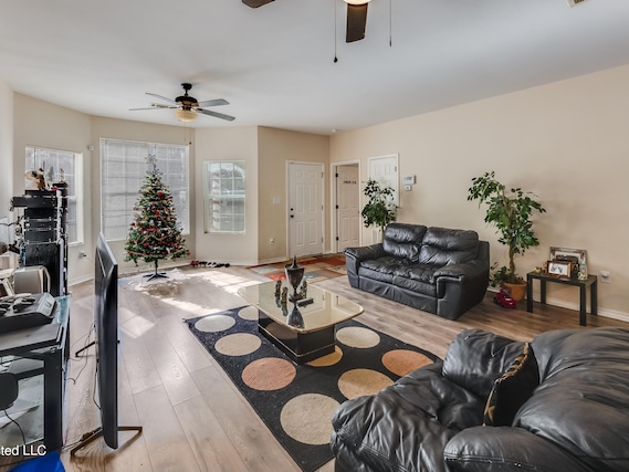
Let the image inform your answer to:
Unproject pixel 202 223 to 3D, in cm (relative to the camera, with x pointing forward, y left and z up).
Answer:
(610, 225, 24)

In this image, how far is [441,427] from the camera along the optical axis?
3.92ft

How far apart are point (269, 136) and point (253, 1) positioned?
4.39 meters

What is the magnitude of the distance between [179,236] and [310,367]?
371 centimetres

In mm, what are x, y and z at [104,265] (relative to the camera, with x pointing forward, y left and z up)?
(1483, 1039, -147)

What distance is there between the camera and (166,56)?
3.00 metres

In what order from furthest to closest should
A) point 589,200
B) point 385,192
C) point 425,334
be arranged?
1. point 385,192
2. point 589,200
3. point 425,334

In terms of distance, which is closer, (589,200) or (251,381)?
(251,381)

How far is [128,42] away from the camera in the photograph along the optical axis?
2.71m

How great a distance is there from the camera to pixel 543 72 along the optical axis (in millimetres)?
3552

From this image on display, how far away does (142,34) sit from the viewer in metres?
2.59

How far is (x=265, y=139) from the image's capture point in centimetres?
603

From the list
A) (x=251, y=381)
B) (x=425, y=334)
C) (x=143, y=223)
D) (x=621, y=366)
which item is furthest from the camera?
(x=143, y=223)

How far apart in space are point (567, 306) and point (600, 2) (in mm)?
3153

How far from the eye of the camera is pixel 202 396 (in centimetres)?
210

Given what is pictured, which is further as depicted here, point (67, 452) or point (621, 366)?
point (67, 452)

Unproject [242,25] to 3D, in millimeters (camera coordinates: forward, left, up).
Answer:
(2501, 593, 1716)

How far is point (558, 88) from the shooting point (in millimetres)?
3833

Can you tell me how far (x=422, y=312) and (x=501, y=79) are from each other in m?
2.91

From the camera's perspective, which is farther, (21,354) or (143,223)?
(143,223)

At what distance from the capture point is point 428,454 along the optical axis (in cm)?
102

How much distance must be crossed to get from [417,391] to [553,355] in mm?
611

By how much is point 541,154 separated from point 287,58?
11.0 feet
